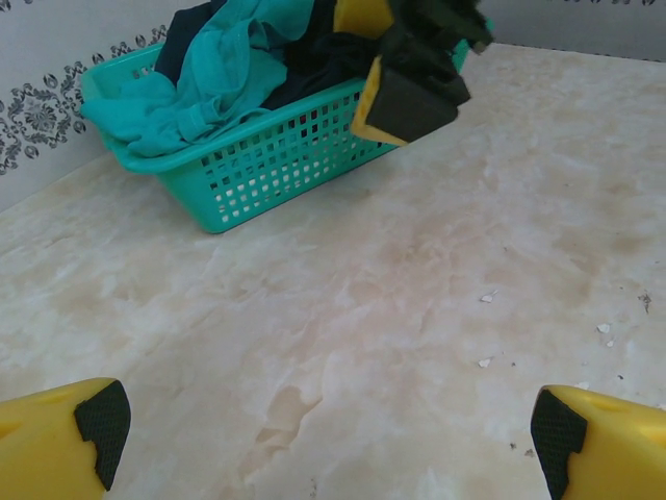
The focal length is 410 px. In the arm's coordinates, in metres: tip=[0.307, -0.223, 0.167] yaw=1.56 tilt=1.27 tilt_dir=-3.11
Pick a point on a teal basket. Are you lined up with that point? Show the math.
Teal basket: at (276, 156)
Where the gripper would land, going straight down: below the picture
Gap right in the picture ≈ -0.056 m
Gap up in the picture ≈ 0.257 m
Picture right, in the arm's axes = (cos(yaw), sin(yaw)) = (cos(1.56), sin(1.56)) = (0.011, 1.000)
Picture up, in the arm's axes = (-sin(yaw), cos(yaw)) = (-1.000, 0.011)
Move = gap right × picture right + gap up × picture up = -0.056 × (0.011, 1.000) + 0.257 × (-1.000, 0.011) = (-0.258, -0.053) m
New position = tip + move = (0.307, -0.223) + (-0.258, -0.053) = (0.049, -0.276) m
Length of the move = √((-0.258)² + (-0.053)²) = 0.263 m
Lined up (within 0.02 m)? 0.263 ≥ 0.02, so no
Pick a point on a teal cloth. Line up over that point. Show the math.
Teal cloth: at (234, 68)
Where the gripper would land, going straight down: below the picture
Gap right in the picture ≈ -0.073 m
Gap up in the picture ≈ 0.269 m
Picture right, in the arm's axes = (cos(yaw), sin(yaw)) = (cos(1.56), sin(1.56)) = (0.011, 1.000)
Picture up, in the arm's axes = (-sin(yaw), cos(yaw)) = (-1.000, 0.011)
Move = gap right × picture right + gap up × picture up = -0.073 × (0.011, 1.000) + 0.269 × (-1.000, 0.011) = (-0.270, -0.070) m
New position = tip + move = (0.307, -0.223) + (-0.270, -0.070) = (0.037, -0.293) m
Length of the move = √((-0.270)² + (-0.070)²) = 0.279 m
Lined up to begin with (within 0.02 m)? 0.279 ≥ 0.02, so no
